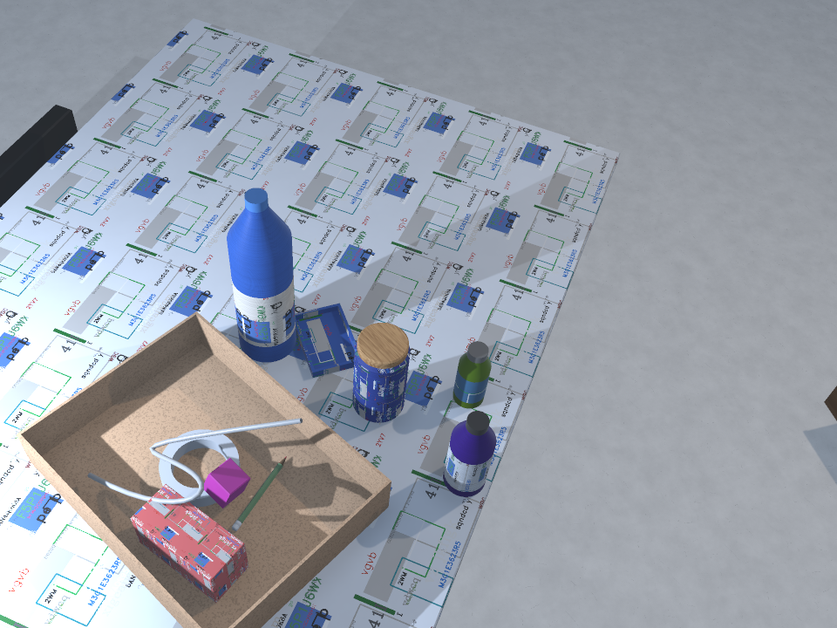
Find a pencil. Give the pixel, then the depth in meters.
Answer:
(258, 495), 1.238 meters

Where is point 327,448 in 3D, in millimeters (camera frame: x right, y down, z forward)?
(-129, 191, 1281)

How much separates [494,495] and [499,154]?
3.102ft

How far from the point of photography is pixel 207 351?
1391 millimetres

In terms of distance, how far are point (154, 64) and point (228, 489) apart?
1013 millimetres

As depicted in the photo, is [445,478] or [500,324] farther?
[500,324]

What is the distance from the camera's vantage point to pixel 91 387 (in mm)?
1253

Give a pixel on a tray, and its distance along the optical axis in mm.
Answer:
[325, 339], 1423 mm

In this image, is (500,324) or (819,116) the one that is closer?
(500,324)

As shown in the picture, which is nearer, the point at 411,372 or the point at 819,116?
the point at 411,372

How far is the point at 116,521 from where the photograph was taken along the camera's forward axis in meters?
1.21

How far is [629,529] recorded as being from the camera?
2.26 metres

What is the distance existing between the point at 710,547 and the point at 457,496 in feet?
4.02

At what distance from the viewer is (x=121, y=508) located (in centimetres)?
122.0

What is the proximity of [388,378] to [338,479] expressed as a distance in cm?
16.3

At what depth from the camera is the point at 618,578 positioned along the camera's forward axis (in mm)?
2177

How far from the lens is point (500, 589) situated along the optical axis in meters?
2.14

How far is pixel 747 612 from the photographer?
214.9 cm

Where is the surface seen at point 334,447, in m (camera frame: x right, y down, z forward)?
(-0.117, 0.185, 1.258)
